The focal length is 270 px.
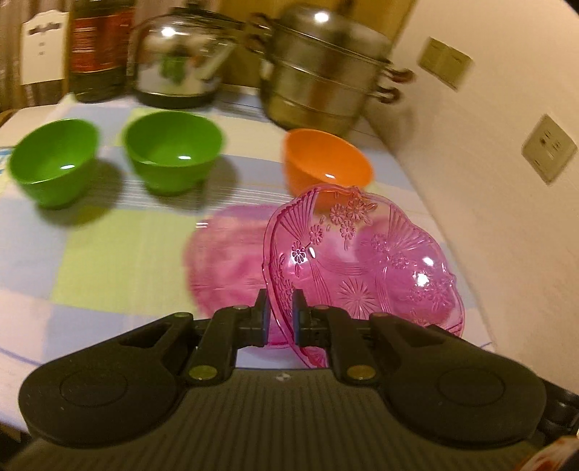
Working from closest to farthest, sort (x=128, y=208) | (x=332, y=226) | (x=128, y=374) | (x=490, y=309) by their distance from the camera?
(x=128, y=374), (x=332, y=226), (x=128, y=208), (x=490, y=309)

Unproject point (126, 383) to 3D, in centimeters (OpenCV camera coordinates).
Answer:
(-3.8, 3.7, 4.9)

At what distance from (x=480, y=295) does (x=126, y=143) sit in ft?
2.098

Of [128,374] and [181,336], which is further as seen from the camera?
[181,336]

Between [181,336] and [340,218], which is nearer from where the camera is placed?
[181,336]

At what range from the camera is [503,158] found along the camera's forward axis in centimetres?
36.0

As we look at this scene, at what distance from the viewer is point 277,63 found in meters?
0.482

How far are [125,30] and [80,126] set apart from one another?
0.961ft

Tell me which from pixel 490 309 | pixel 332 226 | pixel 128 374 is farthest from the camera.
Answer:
pixel 490 309

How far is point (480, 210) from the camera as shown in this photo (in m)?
0.417

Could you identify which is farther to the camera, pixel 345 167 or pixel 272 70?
pixel 272 70

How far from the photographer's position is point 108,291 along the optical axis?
9.89 inches

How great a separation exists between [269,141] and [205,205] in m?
0.231

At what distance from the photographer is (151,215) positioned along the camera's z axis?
337mm

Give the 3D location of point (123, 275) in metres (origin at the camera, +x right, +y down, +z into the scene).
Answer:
(-0.184, 0.054, 0.270)

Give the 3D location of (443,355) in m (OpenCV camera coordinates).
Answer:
(0.045, 0.036, 0.060)

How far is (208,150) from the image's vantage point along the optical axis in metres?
0.387

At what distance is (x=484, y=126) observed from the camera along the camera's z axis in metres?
0.395

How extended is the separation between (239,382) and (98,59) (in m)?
0.646

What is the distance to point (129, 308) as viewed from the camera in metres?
0.249

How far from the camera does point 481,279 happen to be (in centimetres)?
40.1

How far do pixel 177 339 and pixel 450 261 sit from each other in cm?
52.6

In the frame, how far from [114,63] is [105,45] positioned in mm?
57
